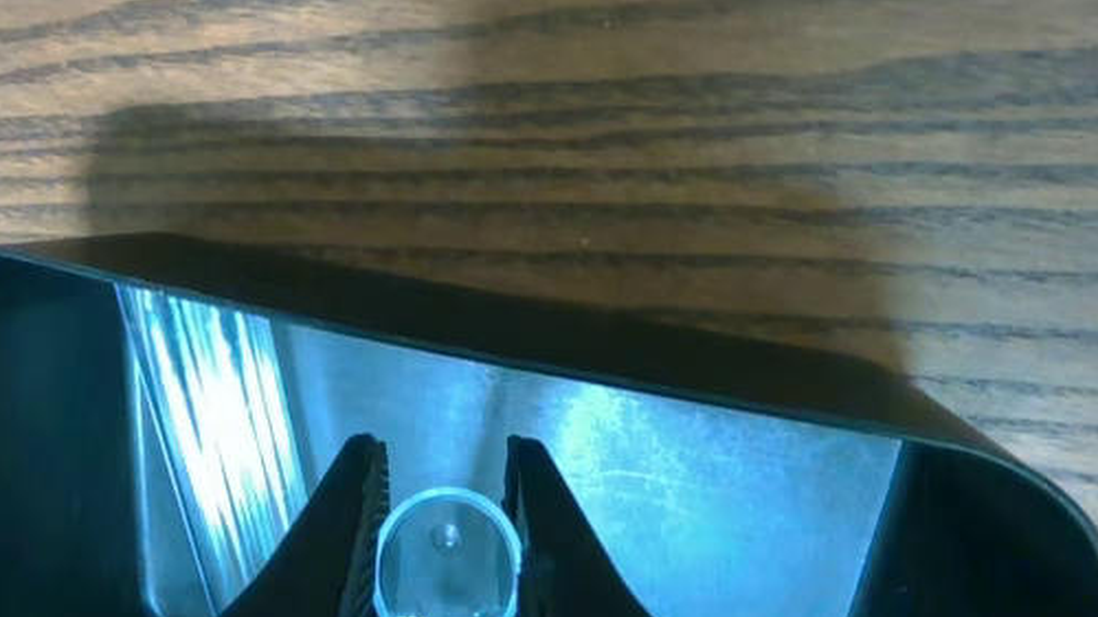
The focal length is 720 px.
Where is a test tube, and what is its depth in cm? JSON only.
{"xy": [449, 565], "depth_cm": 7.6}
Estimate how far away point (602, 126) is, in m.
0.130
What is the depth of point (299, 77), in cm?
14.5
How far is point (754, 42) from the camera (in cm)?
12.0
